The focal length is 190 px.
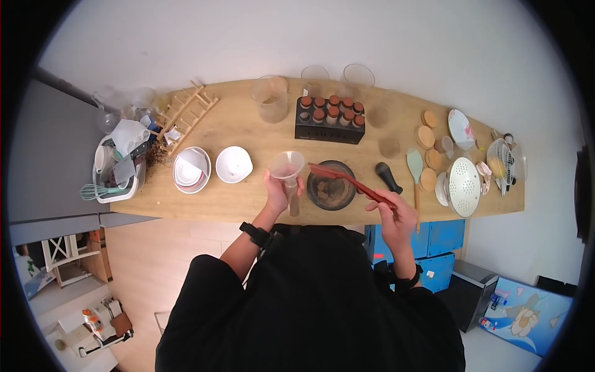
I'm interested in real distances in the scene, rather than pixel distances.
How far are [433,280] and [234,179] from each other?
1824 millimetres

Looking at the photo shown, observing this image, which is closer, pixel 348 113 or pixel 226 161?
pixel 348 113

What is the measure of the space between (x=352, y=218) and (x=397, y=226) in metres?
0.31

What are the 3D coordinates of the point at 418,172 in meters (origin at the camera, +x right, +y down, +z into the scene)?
(0.445, -0.084, 0.608)

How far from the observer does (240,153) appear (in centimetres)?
56.8

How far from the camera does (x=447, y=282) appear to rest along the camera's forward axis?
1.32 meters

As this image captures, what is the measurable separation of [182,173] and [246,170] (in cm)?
21.7

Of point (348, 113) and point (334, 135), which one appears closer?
point (348, 113)

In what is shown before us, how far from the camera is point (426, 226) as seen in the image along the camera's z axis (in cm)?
122.6

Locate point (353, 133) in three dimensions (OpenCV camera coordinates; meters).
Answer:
(0.166, -0.189, 0.543)

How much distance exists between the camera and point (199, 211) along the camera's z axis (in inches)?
23.26

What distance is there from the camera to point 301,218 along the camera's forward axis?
595mm

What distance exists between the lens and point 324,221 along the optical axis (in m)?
0.58

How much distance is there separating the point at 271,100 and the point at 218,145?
0.24 meters

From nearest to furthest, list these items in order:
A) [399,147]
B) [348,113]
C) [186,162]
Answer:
[348,113]
[186,162]
[399,147]

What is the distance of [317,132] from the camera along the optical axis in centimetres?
55.5

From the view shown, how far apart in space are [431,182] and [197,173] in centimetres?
83.3

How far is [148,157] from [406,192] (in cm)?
102.0

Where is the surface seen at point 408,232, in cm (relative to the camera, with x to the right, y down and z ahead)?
(16.5, 5.7, 25.2)

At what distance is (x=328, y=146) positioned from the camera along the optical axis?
1.981ft

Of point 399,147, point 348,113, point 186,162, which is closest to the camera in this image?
point 348,113

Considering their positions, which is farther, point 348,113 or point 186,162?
point 186,162

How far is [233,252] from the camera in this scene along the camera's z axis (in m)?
0.35
